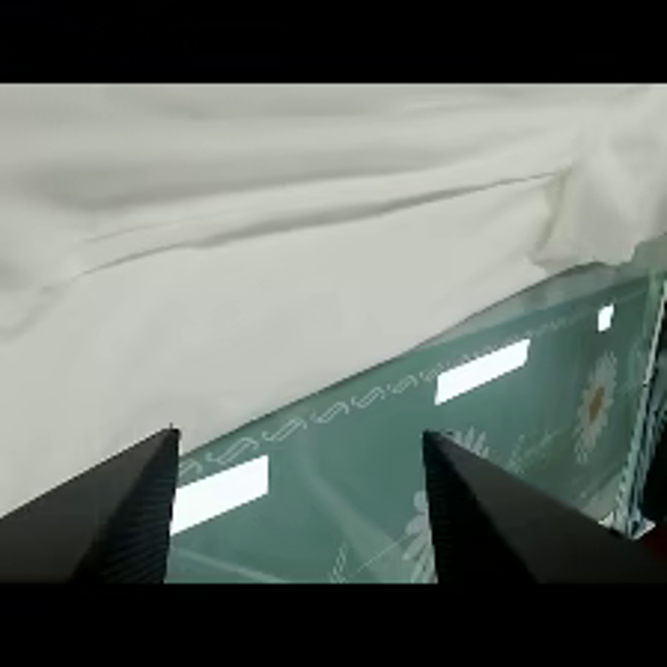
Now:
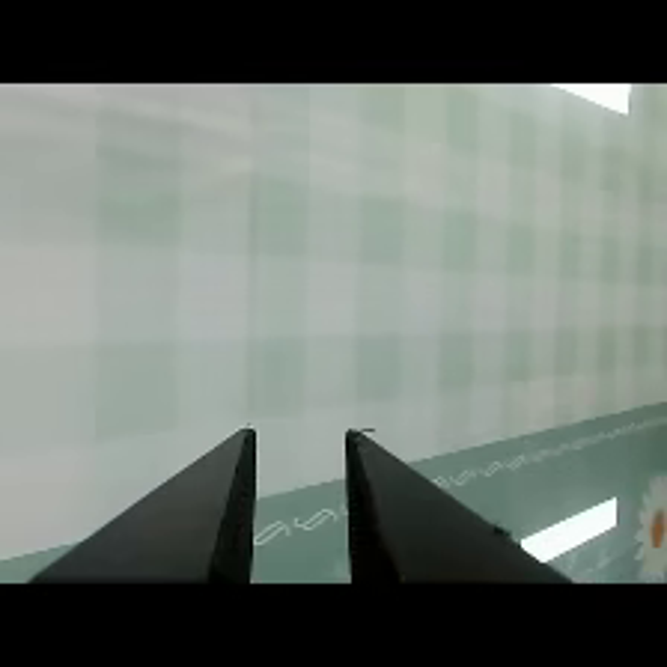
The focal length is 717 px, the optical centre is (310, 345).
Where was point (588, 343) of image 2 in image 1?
[567, 227]
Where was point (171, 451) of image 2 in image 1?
[139, 373]
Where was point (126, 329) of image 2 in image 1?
[89, 236]
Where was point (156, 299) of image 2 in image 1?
[124, 198]
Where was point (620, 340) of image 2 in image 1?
[597, 223]
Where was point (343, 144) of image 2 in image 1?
out of view
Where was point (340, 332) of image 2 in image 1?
[329, 227]
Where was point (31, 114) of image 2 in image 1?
out of view
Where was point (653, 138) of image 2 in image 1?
out of view
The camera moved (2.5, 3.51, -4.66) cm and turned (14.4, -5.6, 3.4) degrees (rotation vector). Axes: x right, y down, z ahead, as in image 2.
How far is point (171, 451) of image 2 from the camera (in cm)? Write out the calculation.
Match in image 1: (139, 373)
Lens distortion: small
Corrected for the turn = (139, 373) rotated by (-14.4, 5.6, -3.4) degrees = (214, 565)
Shift in y = 565 − 451 = 114 px
Pixels from centre = 565 − 345 = 220 px
Depth = (focal length × move down − pixels from centre × move ahead) / shift = (717 × 3.51 − 220 × (-4.66)) / 114 = (2516.67 − (-1025.2)) / 114 = 3541.87 / 114 = 31.1 cm
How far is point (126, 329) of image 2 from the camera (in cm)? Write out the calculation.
Match in image 1: (89, 236)
Lens distortion: small
Corrected for the turn = (89, 236) rotated by (-14.4, 5.6, -3.4) degrees = (164, 429)
Shift in y = 429 − 329 = 100 px
Pixels from centre = 429 − 345 = 84 px
Depth = (focal length × move down − pixels from centre × move ahead) / shift = (717 × 3.51 − 84 × (-4.66)) / 100 = (2516.67 − (-391.44)) / 100 = 2908.11 / 100 = 29.1 cm
